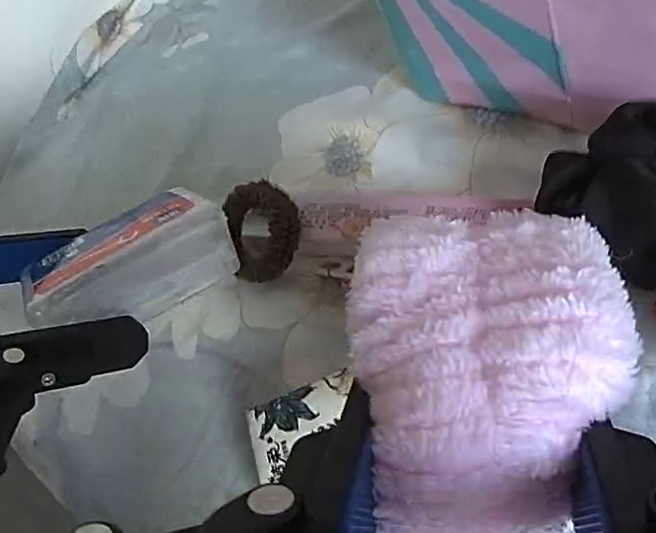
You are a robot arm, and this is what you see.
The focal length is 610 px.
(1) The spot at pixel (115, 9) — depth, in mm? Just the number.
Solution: 467
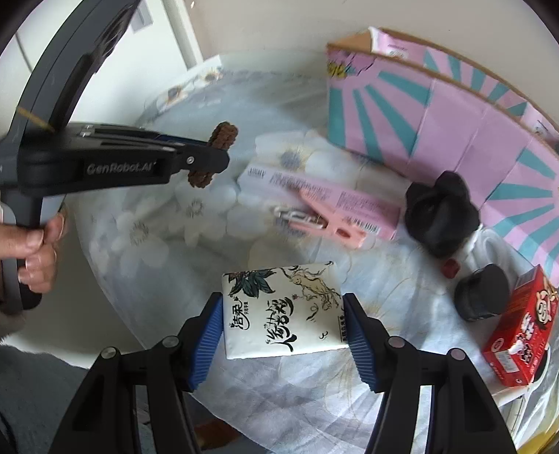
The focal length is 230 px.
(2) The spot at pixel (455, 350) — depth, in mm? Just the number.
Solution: 58
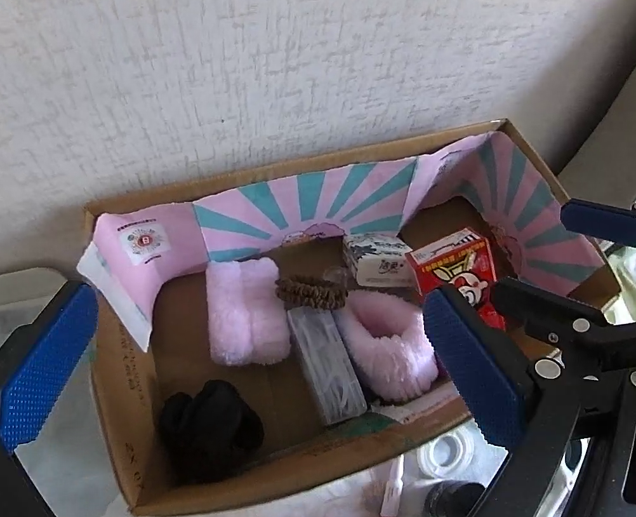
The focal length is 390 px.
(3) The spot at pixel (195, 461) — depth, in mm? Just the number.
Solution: 208
